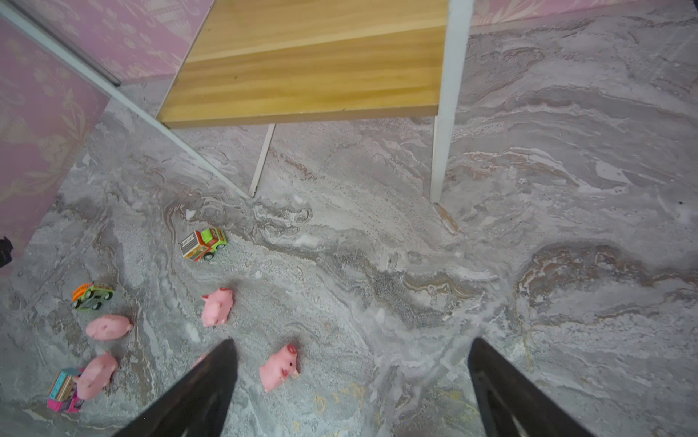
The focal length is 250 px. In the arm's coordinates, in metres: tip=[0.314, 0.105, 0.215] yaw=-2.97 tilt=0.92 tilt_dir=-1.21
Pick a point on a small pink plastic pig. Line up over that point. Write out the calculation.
Small pink plastic pig: at (280, 366)
Going straight down, the gripper lands at: (392, 344)
Offset right in the image ≈ -0.122 m
Offset up in the image ≈ -0.023 m
Image right, in the arm's axes = (cos(yaw), sin(yaw)) = (cos(-2.97), sin(-2.97)) = (-0.985, -0.171)
Image up, in the arm's axes = (-sin(yaw), cos(yaw)) = (0.171, -0.985)
Move = offset right × image right + offset up × image up = -0.122 × (-0.985, -0.171) + (-0.023) × (0.171, -0.985) = (0.116, 0.044) m
New position = tip + move = (0.314, 0.105) + (0.116, 0.044) = (0.430, 0.149) m
Length of the move = √(0.116² + 0.044²) = 0.124 m
Lined up already (within 0.02 m)? 0.124 ≥ 0.02, so no
